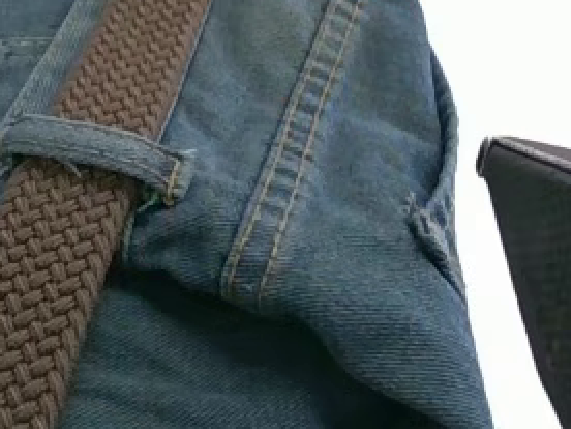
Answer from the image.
> Assess if the strap at (106, 187) is at a larger distance from the camera than the spot at pixel (392, 150).
nope
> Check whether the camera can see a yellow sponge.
nope
